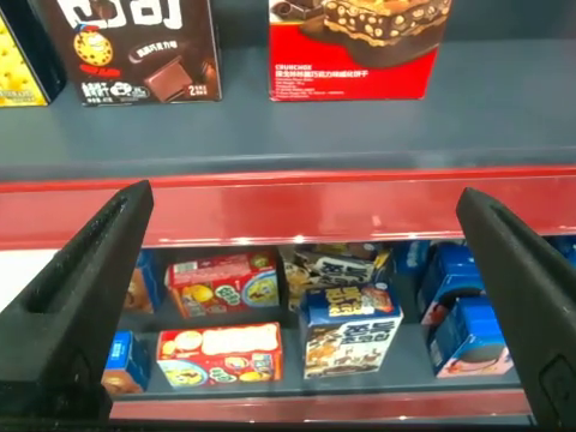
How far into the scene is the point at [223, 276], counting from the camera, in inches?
approximately 20.0 inches

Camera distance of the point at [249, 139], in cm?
approximately 23.1 centimetres

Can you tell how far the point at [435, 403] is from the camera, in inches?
approximately 20.8 inches

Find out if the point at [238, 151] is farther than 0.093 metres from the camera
yes

